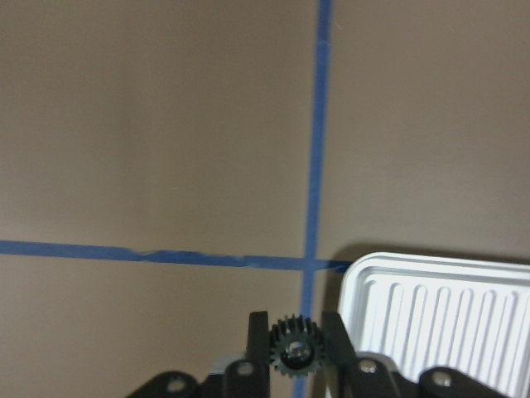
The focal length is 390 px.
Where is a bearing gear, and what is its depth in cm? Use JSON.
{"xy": [296, 340], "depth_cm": 13.5}
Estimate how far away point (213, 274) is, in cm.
28.9
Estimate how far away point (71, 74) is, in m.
0.257
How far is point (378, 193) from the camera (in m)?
0.292
